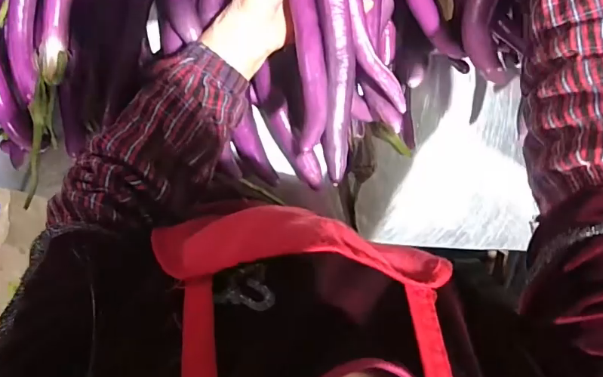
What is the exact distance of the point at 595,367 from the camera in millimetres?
200

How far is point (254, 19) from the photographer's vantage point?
383 mm

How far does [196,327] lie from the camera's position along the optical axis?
8.91 inches

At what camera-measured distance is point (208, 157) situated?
39.8 cm

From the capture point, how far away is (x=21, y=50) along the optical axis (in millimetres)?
341

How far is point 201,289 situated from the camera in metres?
0.250

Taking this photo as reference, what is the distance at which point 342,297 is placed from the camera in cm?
27.7
